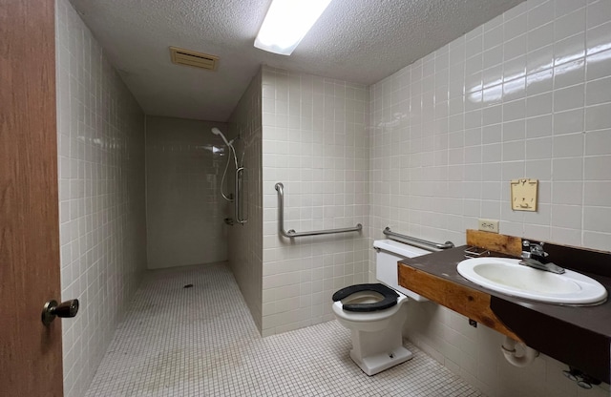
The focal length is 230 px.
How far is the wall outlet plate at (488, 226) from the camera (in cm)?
135.6
